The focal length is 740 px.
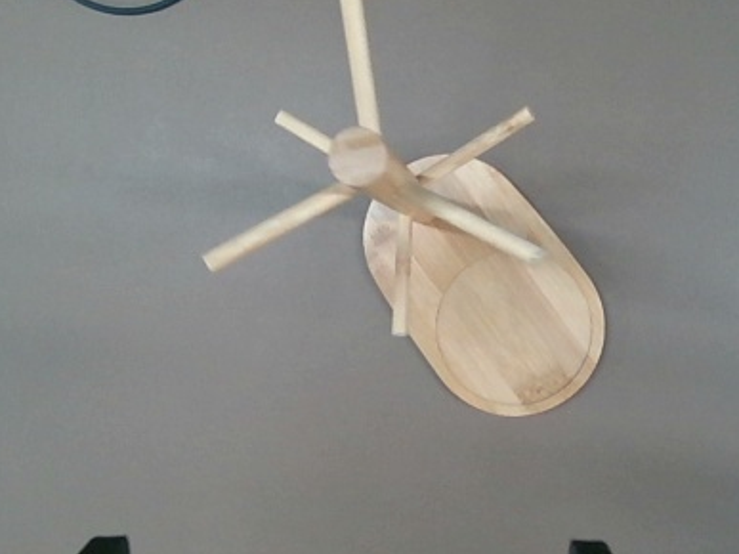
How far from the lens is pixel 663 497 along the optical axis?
1.835 feet

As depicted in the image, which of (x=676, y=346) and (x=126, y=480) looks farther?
(x=126, y=480)

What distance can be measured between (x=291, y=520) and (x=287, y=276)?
0.201 metres

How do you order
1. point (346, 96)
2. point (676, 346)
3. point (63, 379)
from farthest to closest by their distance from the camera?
1. point (63, 379)
2. point (346, 96)
3. point (676, 346)

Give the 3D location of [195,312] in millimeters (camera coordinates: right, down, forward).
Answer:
(-143, 30, 616)

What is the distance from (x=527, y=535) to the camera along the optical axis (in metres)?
0.576

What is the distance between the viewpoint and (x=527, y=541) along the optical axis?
1.890ft

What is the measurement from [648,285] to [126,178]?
428mm

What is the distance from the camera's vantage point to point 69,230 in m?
0.631

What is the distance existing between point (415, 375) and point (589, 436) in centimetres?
14.4

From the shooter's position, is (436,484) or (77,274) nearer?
(436,484)

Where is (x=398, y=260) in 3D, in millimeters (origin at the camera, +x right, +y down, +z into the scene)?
(18, -10, 458)

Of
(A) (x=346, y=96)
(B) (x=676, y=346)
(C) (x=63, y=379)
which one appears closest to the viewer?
(B) (x=676, y=346)

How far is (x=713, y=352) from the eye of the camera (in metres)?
0.552

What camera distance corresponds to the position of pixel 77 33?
627mm

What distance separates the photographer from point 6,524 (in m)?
0.645

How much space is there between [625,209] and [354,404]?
0.857ft

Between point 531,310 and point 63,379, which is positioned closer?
point 531,310

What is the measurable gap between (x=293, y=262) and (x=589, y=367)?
247mm

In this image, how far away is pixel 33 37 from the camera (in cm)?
63.3

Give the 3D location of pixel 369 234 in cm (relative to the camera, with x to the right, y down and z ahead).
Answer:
(0.1, -3.3, 58.2)

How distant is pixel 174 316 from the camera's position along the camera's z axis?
0.619 metres

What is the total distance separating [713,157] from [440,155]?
0.206 metres
